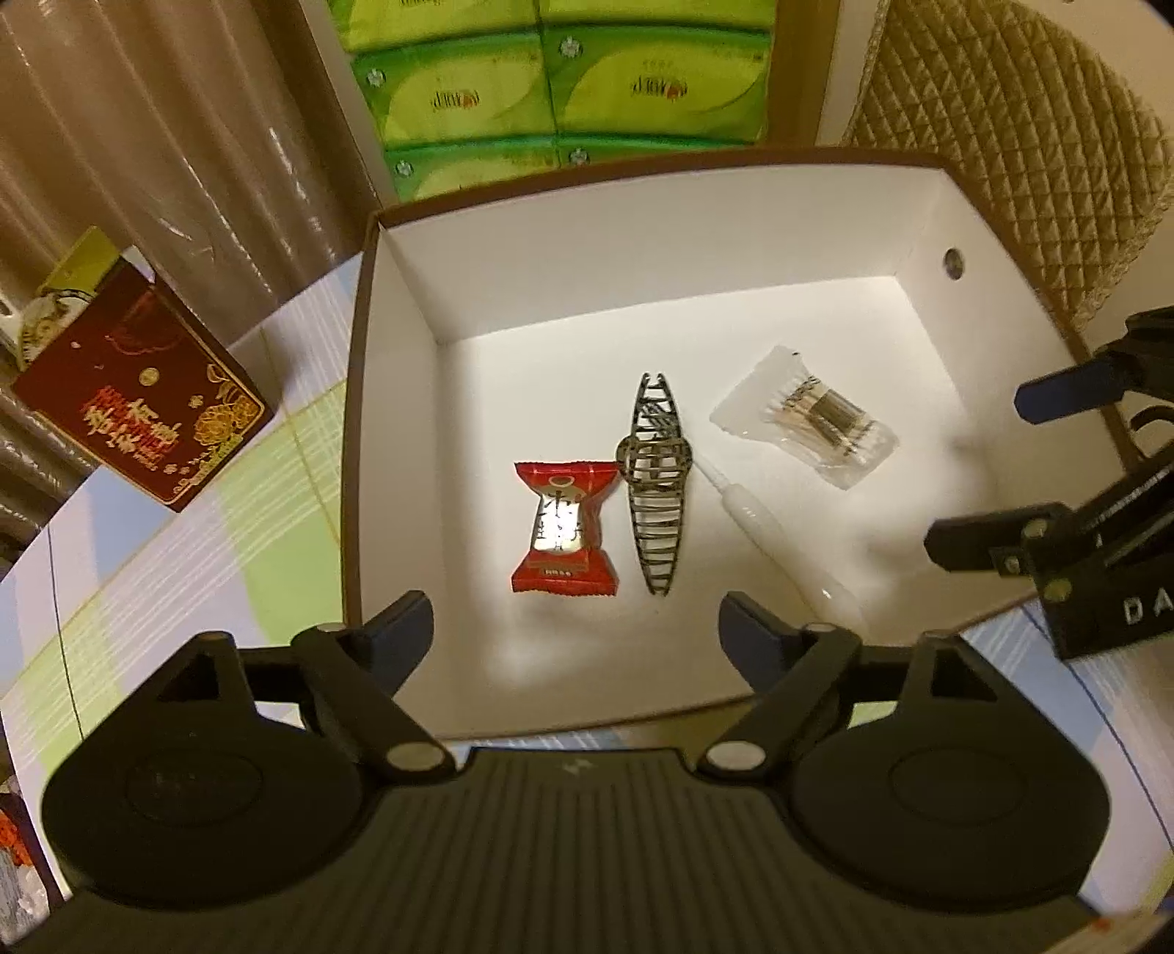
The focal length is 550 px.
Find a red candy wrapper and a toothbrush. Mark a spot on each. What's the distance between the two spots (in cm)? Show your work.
Red candy wrapper: pixel (564, 561), depth ≈ 26.0 cm
Toothbrush: pixel (821, 591), depth ≈ 25.9 cm
Gap across the image ≈ 13.4 cm
Depth gap = 26.0 - 25.9 = 0.1 cm
Distance = √(gap across the image² + depth gap²) = √(13.4² + 0.1²) = 13.4 cm
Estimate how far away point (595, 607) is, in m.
0.268
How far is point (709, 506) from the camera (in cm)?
28.5
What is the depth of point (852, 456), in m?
0.261
